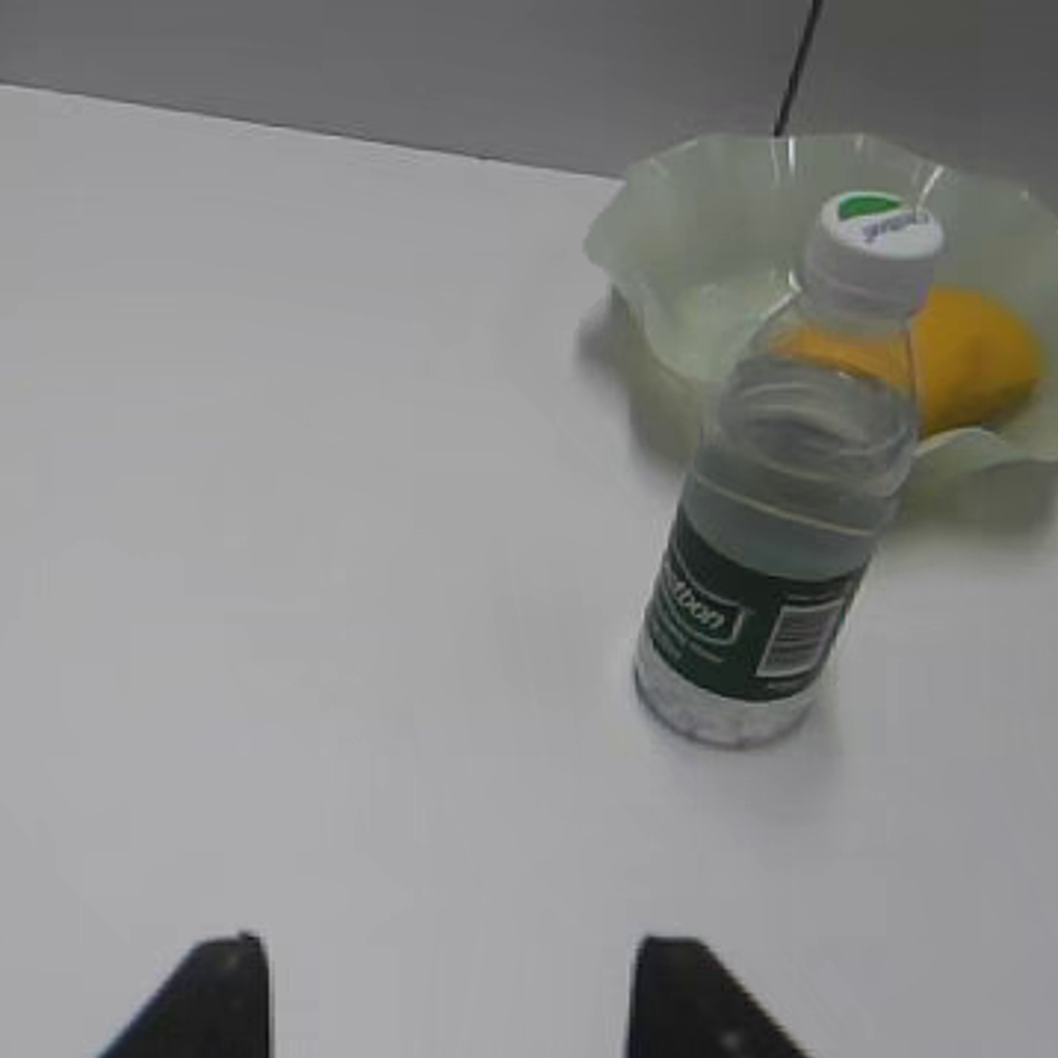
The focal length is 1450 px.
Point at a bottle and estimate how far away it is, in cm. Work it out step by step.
Pixel: (805, 459)
Edges: (705, 435), (897, 505)
Size in pixels = sqrt((897 - 705)^2 + (505 - 435)^2) = 204 px
Physical size: about 5.3 cm
Depth = focal length * physical size / size in pixels = 1450 * 5.3 / 204 = 37.7 cm
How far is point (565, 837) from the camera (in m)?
0.433
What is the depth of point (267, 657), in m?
0.471
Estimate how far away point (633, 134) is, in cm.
68.6
